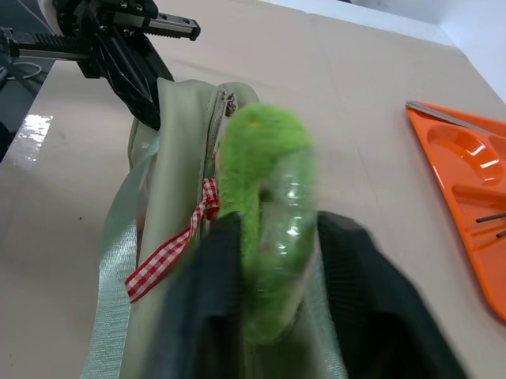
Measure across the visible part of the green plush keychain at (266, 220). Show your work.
Real size ~ 7.4 cm
Edge pixels: (265, 104), (268, 342)
Size in pixels = sqrt((268 - 265)**2 + (342 - 104)**2) = 238 px
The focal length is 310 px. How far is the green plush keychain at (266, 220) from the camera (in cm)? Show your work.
Depth = focal length * real size / size in pixels = 310 * 7.4 / 238 = 9.6 cm
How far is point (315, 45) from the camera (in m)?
0.586
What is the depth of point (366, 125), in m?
0.459
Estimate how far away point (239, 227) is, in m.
0.082
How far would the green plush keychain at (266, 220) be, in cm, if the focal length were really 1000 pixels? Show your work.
Depth = focal length * real size / size in pixels = 1000 * 7.4 / 238 = 31.1 cm
